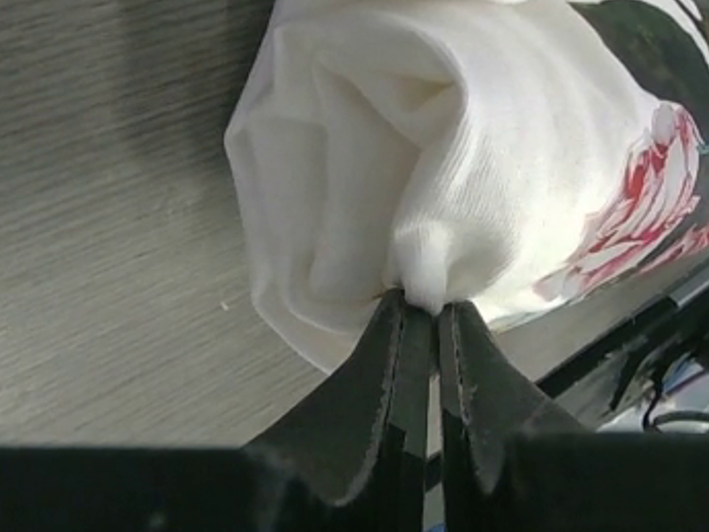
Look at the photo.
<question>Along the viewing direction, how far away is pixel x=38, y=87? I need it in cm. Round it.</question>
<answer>About 13 centimetres from the camera.</answer>
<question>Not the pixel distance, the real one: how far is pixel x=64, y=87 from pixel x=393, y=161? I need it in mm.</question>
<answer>53 millimetres or so.</answer>
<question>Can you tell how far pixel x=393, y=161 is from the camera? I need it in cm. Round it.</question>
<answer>14 centimetres from the camera.</answer>
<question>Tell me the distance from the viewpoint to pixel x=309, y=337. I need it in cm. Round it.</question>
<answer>16 centimetres.</answer>
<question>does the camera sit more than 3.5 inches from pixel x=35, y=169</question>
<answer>yep</answer>
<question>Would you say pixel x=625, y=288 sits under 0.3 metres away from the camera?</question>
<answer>nope</answer>
